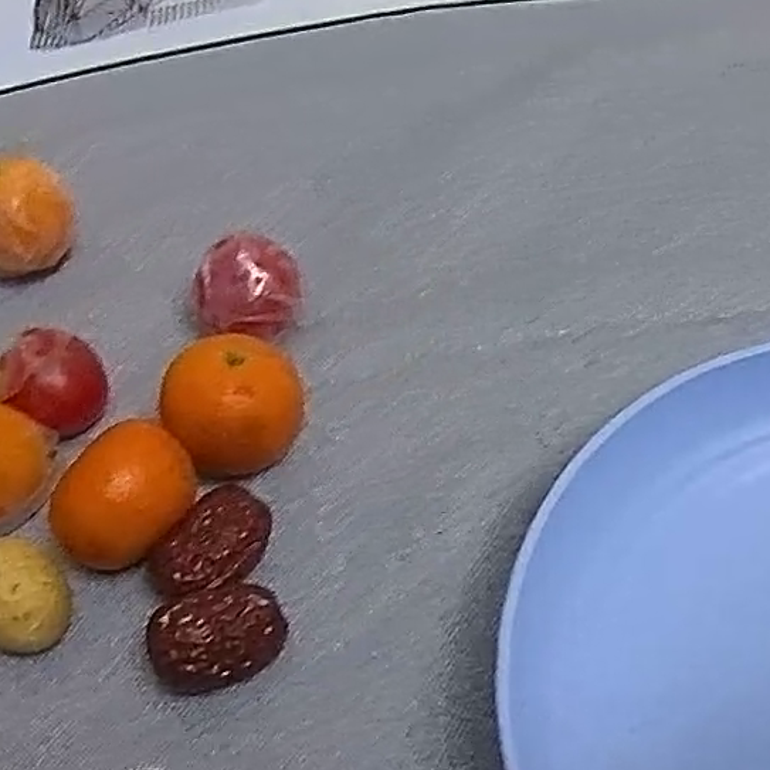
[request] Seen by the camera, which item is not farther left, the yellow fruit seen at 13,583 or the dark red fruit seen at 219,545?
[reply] The dark red fruit
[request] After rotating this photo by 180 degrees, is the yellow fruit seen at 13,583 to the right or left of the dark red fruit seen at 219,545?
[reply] Right
